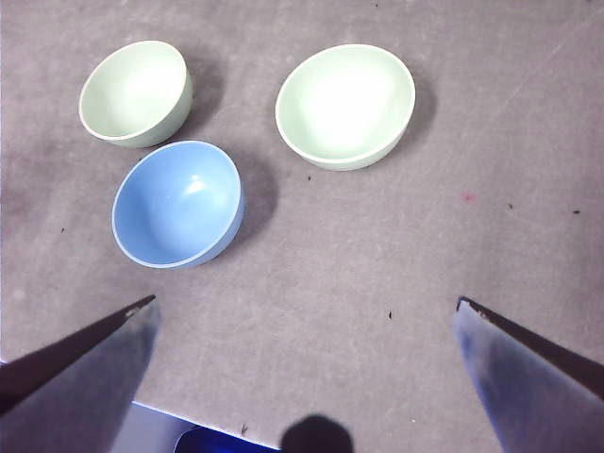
Prompt: What's the spacing between the jaw tips and the blue bowl at column 176, row 214?
[A] 7 inches
[B] 15 inches
Response: [B] 15 inches

